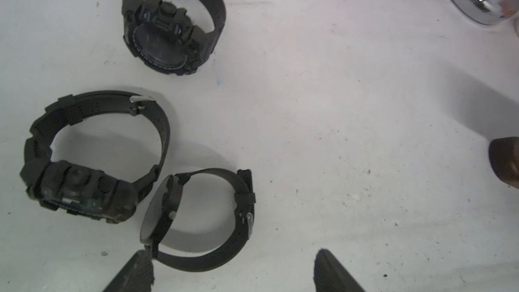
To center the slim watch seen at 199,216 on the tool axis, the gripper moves 2.0 centimeters left and 4.5 centimeters down.
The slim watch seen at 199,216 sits 17.2 centimeters from the camera.
